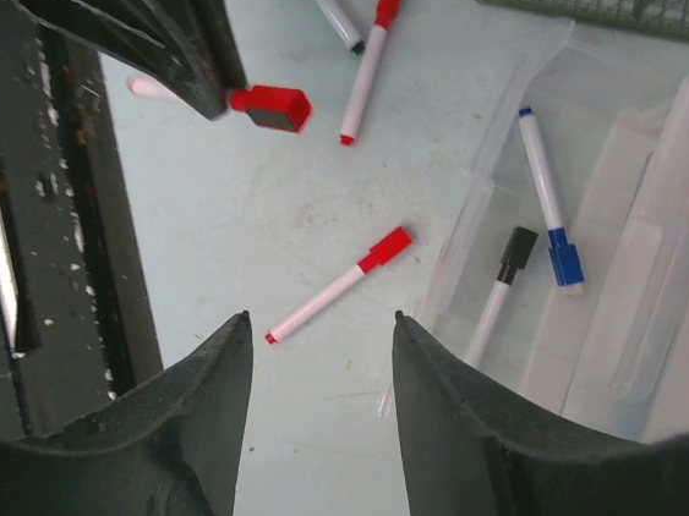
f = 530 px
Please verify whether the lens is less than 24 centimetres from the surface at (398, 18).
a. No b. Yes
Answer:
a.
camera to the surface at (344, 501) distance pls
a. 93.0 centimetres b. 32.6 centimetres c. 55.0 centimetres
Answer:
b.
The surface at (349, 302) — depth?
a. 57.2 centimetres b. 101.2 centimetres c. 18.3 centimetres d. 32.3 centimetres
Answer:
d.
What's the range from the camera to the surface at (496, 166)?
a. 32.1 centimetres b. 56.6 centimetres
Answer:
a.
